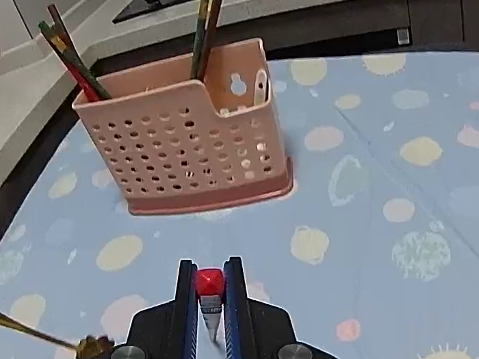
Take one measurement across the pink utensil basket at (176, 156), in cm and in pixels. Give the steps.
Physical size ≈ 16.0 cm
Edges: (164, 59), (200, 210)
Apparent size = √((200 - 164)² + (210 - 59)²) = 155 px
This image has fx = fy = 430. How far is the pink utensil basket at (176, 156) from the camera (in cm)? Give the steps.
Depth = focal length × physical size / apparent size = 430 × 16.0 / 155 = 44.4 cm
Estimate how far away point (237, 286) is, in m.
0.10
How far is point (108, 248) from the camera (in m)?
0.44
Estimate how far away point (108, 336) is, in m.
0.35
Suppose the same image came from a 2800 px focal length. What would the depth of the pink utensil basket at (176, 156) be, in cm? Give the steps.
Depth = focal length × physical size / apparent size = 2800 × 16.0 / 155 = 289.0 cm
